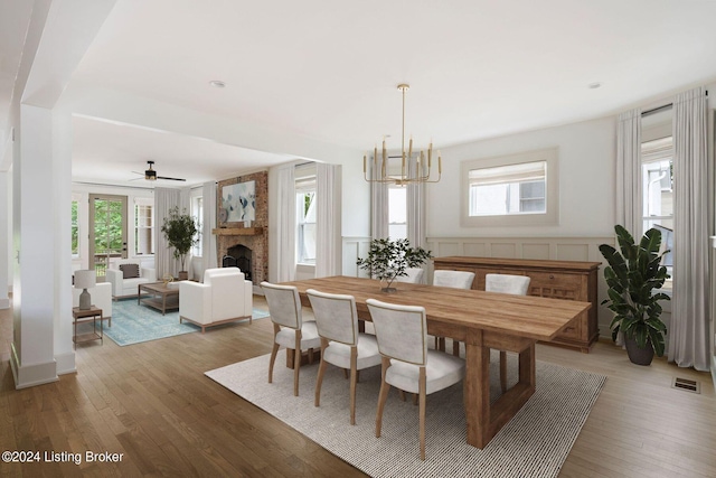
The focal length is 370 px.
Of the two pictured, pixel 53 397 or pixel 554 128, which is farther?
pixel 554 128

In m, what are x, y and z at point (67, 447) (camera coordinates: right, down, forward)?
(-1.78, 1.27, 2.24)

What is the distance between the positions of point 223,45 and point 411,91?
174 centimetres

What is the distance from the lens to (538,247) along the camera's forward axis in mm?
4863

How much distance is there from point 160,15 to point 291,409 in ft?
9.21

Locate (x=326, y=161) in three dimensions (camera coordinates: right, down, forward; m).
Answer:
(-0.49, -1.19, 5.63)

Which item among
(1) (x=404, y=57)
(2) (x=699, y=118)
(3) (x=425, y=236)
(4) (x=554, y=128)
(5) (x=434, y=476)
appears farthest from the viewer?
(3) (x=425, y=236)

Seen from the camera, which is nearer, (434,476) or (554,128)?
(434,476)

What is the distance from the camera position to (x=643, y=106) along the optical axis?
3.95 m

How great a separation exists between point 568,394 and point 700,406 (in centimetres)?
89

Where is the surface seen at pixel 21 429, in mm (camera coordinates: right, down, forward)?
(-2228, 1260, 2428)

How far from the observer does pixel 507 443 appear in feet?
7.42

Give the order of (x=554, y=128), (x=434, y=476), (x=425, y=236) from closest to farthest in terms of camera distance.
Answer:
(x=434, y=476), (x=554, y=128), (x=425, y=236)

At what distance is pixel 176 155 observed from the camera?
6246 mm

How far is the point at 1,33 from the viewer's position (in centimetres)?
238

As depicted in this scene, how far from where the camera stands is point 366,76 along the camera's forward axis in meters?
3.23

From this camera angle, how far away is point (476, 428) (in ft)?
7.31

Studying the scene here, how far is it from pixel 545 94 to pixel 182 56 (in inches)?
131

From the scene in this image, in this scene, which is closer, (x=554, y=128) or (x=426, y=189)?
(x=554, y=128)

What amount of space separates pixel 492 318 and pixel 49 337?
364cm

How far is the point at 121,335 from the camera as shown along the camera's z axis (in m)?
4.68

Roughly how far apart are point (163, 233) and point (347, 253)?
6.45m

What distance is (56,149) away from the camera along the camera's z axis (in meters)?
3.25
